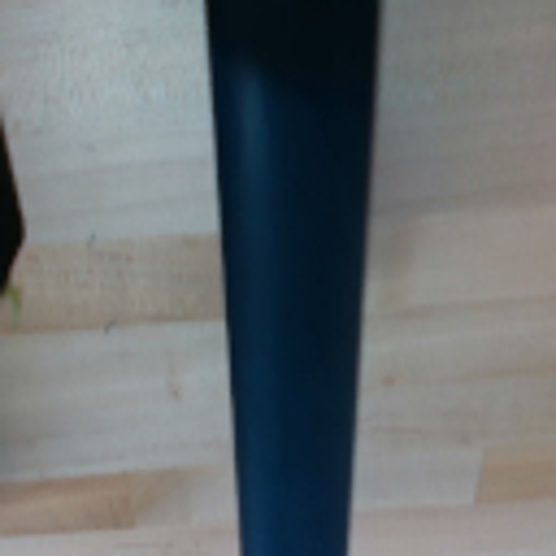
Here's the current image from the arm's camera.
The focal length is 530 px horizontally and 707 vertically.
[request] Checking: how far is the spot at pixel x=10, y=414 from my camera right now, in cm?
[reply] Estimated at 27.1cm.
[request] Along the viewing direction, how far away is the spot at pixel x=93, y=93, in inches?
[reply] It's roughly 8.0in from the lens.
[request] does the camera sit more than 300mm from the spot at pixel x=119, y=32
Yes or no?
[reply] no
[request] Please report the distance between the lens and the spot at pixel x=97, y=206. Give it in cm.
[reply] Roughly 22.3cm from the viewpoint.
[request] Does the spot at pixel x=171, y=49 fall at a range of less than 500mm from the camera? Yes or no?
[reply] yes
